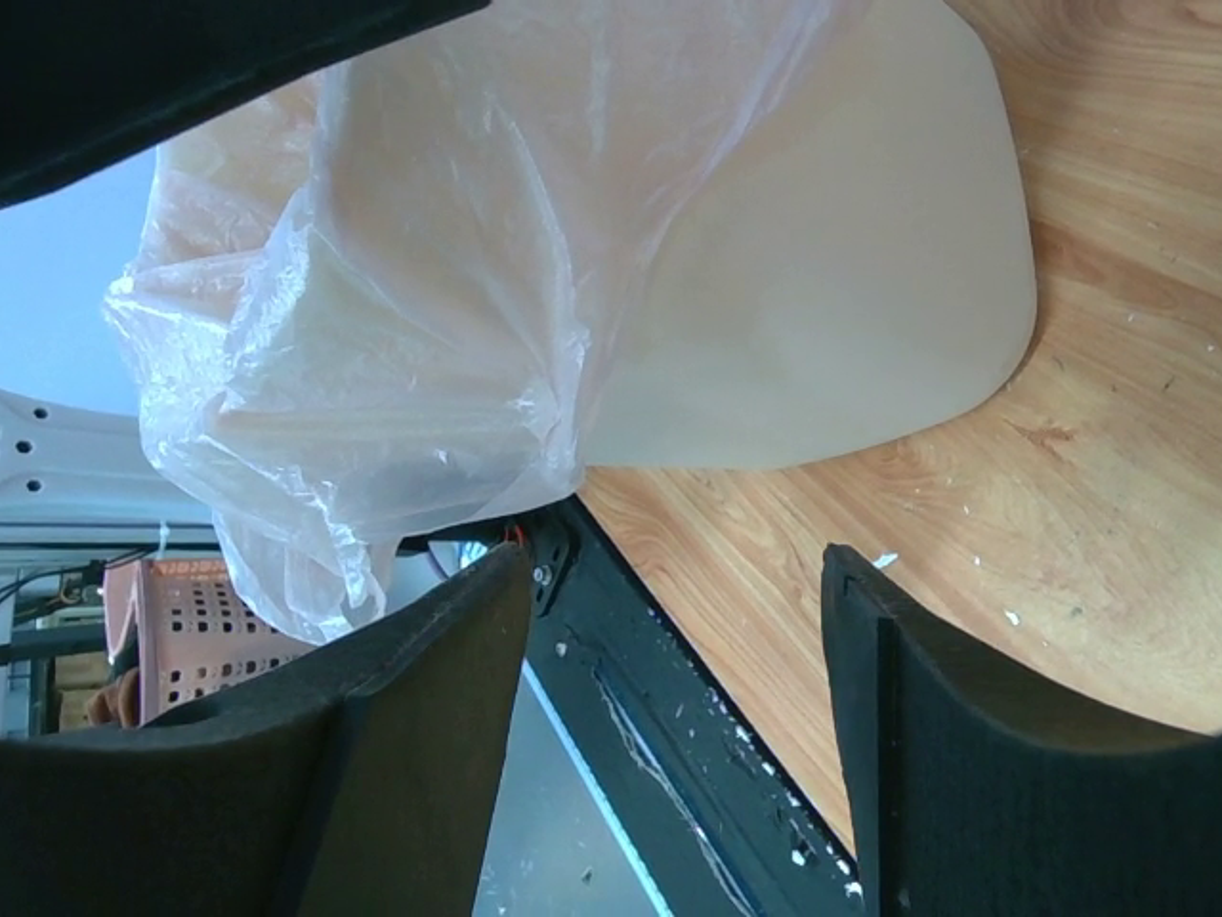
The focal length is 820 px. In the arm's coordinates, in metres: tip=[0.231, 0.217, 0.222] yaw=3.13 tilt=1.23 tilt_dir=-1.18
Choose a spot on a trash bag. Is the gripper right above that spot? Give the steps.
Trash bag: pixel (373, 297)
Spot straight below the gripper: (1124, 583)
Offset right in the picture ≈ -0.040 m
Offset up in the picture ≈ 0.051 m
Picture right, in the arm's axes = (cos(yaw), sin(yaw)) = (cos(3.13), sin(3.13)) = (-1.000, 0.012)
Picture up, in the arm's axes = (-sin(yaw), cos(yaw)) = (-0.012, -1.000)
Move = offset right × picture right + offset up × picture up = -0.040 × (-1.000, 0.012) + 0.051 × (-0.012, -1.000) = (0.039, -0.051) m
New position = tip + move = (0.231, 0.217) + (0.039, -0.051) = (0.270, 0.166) m
Distance to move = √(0.039² + (-0.051)²) = 0.064 m
Lined up (within 0.02 m)? 0.064 ≥ 0.02, so no
